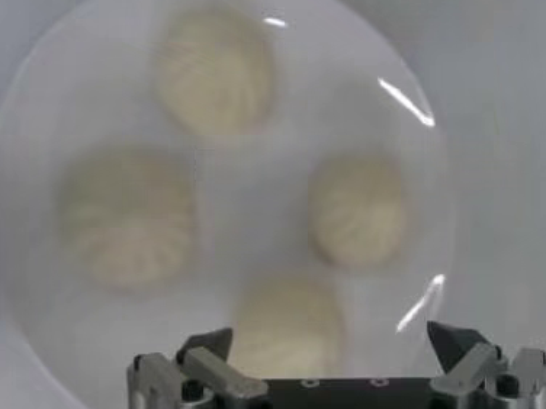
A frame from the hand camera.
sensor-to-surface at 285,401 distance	15.3 cm
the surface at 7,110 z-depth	27.8 cm
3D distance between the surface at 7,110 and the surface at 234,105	13.1 cm
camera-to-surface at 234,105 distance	32.8 cm
